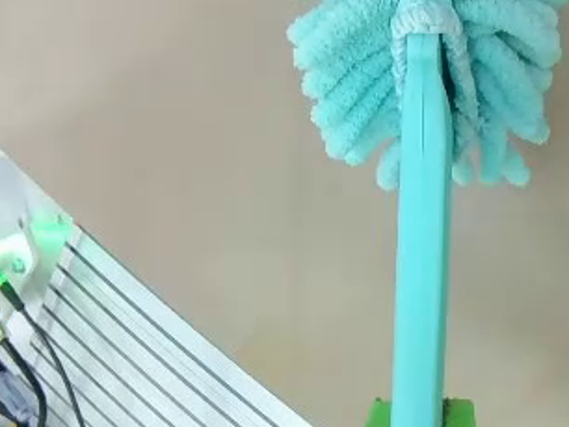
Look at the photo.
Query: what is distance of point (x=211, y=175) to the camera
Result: That's 425 mm.
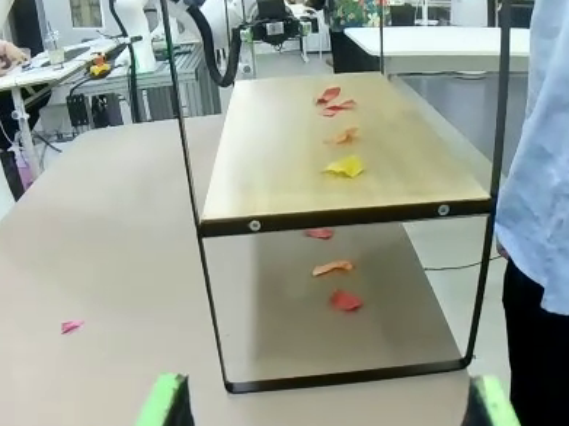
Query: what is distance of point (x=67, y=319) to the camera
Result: That's 520 mm.
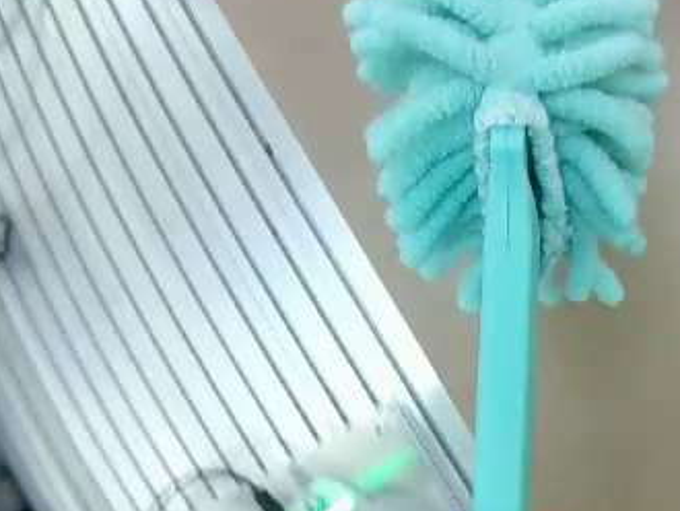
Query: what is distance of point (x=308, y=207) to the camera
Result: That's 569 mm.
